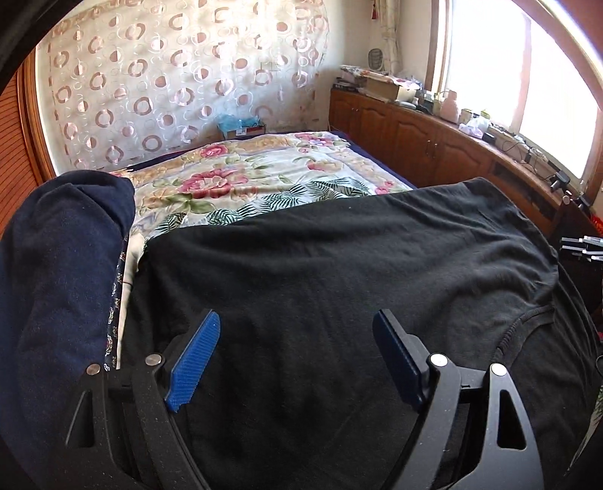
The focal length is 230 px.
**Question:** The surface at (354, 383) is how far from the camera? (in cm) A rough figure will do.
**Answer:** 11

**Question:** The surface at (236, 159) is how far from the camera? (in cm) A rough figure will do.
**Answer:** 91

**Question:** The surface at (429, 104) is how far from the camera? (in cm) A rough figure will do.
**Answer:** 120

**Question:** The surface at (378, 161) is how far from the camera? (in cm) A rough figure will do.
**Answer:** 103

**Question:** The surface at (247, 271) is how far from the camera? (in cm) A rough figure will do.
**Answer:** 16

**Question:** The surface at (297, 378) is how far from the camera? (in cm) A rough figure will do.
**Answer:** 11

